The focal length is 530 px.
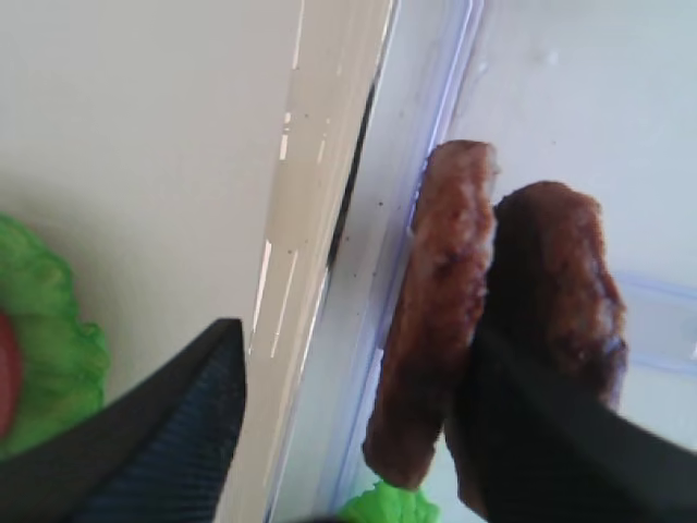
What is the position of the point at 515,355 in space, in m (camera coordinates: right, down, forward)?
(0.030, 0.021, 0.099)

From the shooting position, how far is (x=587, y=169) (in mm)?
188

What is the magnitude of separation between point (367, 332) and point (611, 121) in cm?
11.4

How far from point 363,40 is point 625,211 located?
0.363 ft

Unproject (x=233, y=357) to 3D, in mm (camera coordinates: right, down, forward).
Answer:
(-24, 23, 110)

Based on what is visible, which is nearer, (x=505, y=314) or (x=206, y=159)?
(x=505, y=314)

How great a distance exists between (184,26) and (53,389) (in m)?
0.13

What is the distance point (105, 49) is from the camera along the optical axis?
174mm

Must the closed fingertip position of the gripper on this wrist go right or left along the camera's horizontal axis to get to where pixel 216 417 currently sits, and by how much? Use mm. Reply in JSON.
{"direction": "left", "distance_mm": 25}

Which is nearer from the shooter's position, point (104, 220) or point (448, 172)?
point (448, 172)

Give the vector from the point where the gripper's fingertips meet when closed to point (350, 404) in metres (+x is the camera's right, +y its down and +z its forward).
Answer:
(0.000, 0.039, 0.089)

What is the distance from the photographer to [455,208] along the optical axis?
0.11m

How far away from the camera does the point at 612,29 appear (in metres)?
0.18

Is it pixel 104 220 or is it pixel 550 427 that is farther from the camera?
pixel 104 220

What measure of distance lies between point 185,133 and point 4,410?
0.11 metres

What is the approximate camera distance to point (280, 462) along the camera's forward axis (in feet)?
0.71

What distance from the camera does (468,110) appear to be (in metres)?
0.18

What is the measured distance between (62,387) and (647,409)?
0.720 ft

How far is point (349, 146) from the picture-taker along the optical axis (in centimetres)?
18.5

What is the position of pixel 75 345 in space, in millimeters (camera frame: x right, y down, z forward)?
(-92, 34, 178)

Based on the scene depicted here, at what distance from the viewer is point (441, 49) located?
178 mm

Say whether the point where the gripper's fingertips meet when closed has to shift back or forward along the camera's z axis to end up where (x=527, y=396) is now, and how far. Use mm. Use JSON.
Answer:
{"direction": "back", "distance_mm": 38}

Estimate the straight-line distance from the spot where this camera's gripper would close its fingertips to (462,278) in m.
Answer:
0.04

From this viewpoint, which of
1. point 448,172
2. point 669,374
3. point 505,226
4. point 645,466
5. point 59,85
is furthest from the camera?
point 669,374

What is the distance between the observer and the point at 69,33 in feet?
0.57

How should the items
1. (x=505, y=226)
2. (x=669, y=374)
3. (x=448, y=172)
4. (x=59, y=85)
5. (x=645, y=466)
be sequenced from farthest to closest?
(x=669, y=374), (x=59, y=85), (x=505, y=226), (x=448, y=172), (x=645, y=466)

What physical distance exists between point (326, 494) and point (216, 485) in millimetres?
135
